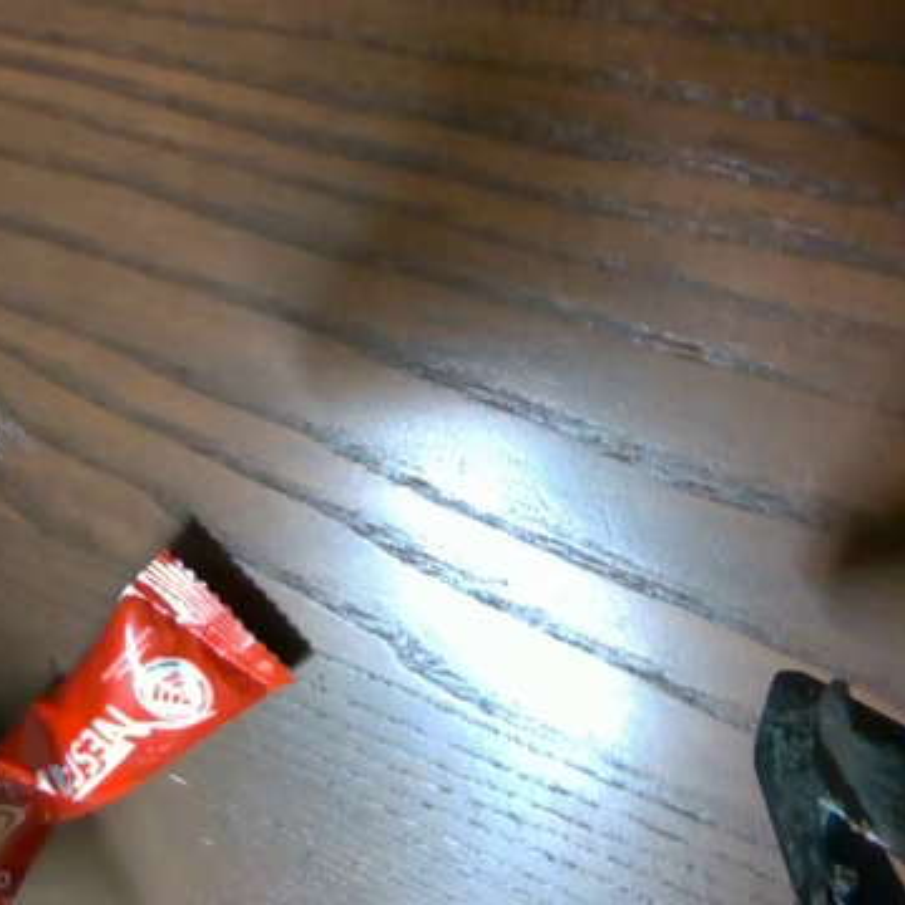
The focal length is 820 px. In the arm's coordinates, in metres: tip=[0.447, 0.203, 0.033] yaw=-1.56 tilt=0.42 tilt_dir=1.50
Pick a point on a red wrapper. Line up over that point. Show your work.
Red wrapper: pixel (177, 669)
Going straight down, the gripper lands at: (447, 575)
Error right in the picture ≈ -0.049 m
Error up in the picture ≈ -0.028 m
Picture right, in the arm's axes = (cos(yaw), sin(yaw)) = (cos(-1.56), sin(-1.56)) = (0.011, -1.000)
Picture up, in the arm's axes = (-sin(yaw), cos(yaw)) = (1.000, 0.011)
Move = error right · picture right + error up · picture up = -0.049 · (0.011, -1.000) + (-0.028) · (1.000, 0.011) = (-0.029, 0.049) m
Target = tip + move = (0.447, 0.203) + (-0.029, 0.049) = (0.418, 0.252) m
Length of the move = √((-0.029)² + 0.049²) = 0.057 m
Lined up already (within 0.02 m)? 0.057 ≥ 0.02, so no
